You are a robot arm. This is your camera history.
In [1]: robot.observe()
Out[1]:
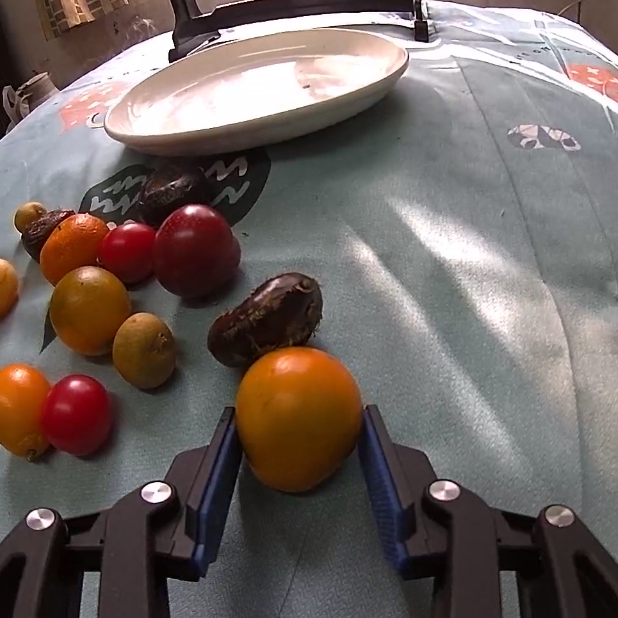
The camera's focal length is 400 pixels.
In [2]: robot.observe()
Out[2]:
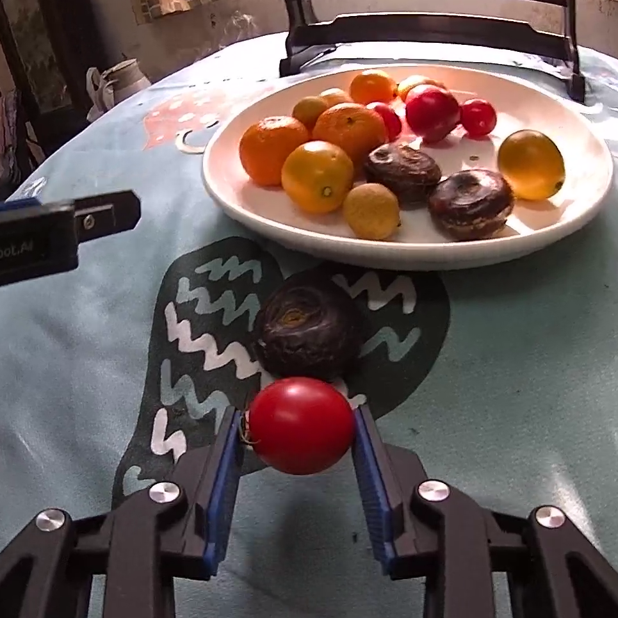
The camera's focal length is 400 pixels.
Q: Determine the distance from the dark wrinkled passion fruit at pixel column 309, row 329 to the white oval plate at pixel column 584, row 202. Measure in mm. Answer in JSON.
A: {"estimate_mm": 144}
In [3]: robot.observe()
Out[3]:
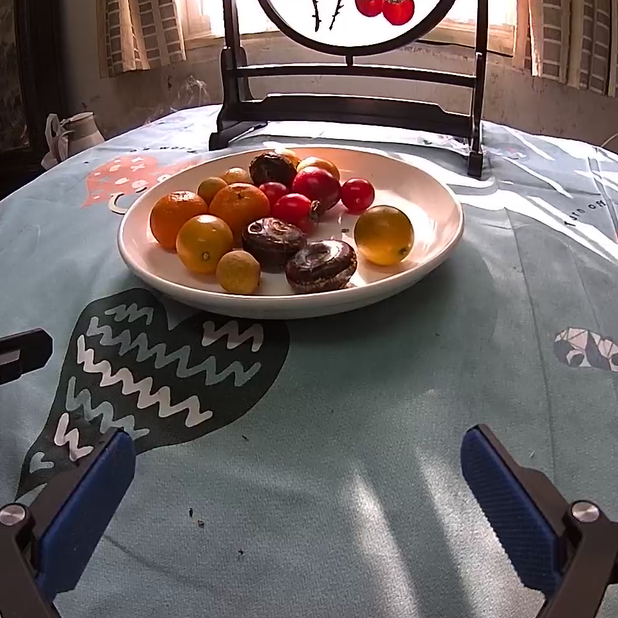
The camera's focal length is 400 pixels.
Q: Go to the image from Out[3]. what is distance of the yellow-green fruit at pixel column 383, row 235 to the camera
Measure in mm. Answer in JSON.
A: {"estimate_mm": 237}
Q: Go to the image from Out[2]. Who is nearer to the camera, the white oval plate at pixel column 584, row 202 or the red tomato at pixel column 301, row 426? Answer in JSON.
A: {"estimate": "red tomato"}
